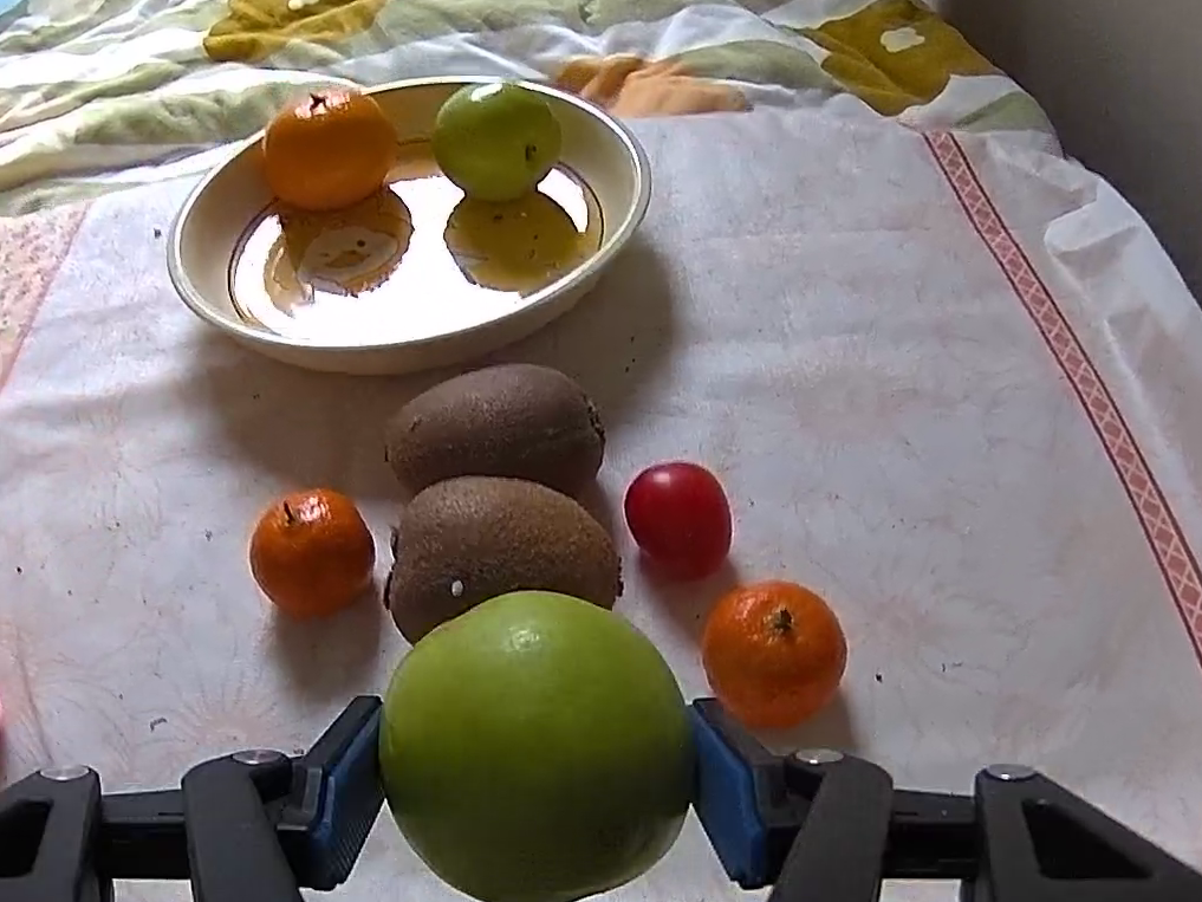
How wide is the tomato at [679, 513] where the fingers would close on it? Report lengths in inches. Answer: 1.1 in.
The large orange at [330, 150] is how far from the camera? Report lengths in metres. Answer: 0.352 m.
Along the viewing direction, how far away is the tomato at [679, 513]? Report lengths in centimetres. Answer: 25.1 cm.
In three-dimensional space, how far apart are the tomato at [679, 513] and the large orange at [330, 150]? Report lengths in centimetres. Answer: 22.5 cm.
